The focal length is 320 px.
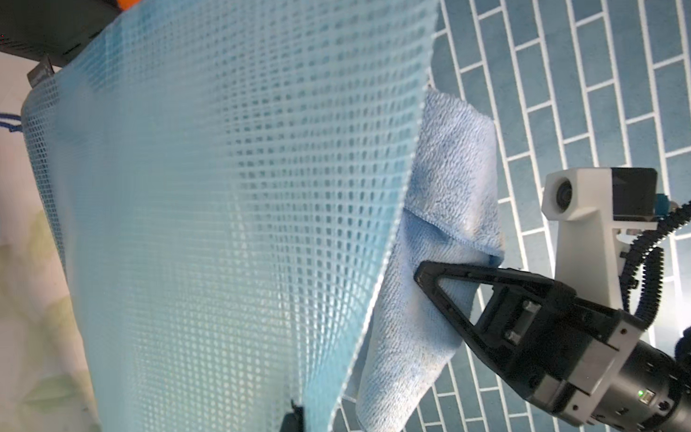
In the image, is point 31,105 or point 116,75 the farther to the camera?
point 31,105

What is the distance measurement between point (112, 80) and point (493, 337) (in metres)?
0.25

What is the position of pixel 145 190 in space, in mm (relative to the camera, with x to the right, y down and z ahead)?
(-67, -8, 97)

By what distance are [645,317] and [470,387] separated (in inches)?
19.49

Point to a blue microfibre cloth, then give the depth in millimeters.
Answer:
(449, 169), 228 millimeters

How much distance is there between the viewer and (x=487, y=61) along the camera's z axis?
56.2cm

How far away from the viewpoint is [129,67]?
9.6cm

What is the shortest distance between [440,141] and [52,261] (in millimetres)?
302

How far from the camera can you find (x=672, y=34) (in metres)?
0.55

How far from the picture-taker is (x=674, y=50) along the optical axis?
548 mm

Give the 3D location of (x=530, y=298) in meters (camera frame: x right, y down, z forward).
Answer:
(0.119, 0.052, 0.223)

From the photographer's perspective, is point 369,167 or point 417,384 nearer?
point 369,167

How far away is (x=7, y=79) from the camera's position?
0.22 meters

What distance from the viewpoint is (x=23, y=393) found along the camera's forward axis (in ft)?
0.58

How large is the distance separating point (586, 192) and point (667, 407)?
12.9 centimetres

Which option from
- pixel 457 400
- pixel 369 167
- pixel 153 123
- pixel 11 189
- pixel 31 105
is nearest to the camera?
pixel 369 167

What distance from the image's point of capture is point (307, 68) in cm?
6.5

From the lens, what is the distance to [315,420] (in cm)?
7.2
